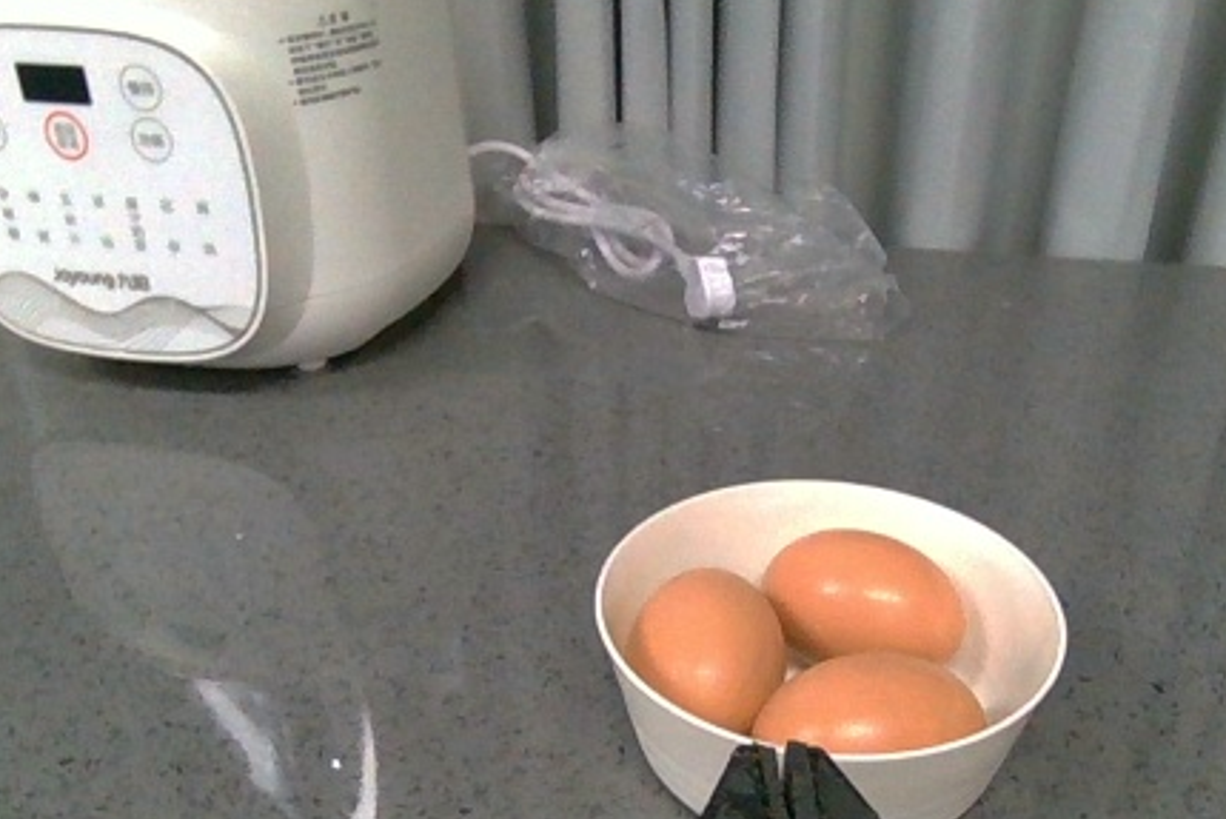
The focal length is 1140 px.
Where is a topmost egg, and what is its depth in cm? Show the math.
Position in the image: (845, 589)
Edge pixels: (765, 591), (959, 596)
Apparent size = sqrt((959 - 765)^2 + (596 - 591)^2) = 194 px
Actual size ≈ 5.2 cm
Distance from the camera = focal length * actual size / apparent size = 1140 * 5.2 / 194 = 30.6 cm
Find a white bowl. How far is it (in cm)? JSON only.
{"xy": [731, 526], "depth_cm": 32.7}
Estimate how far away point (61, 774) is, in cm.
29.6
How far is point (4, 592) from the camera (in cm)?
36.6
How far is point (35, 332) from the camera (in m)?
0.474
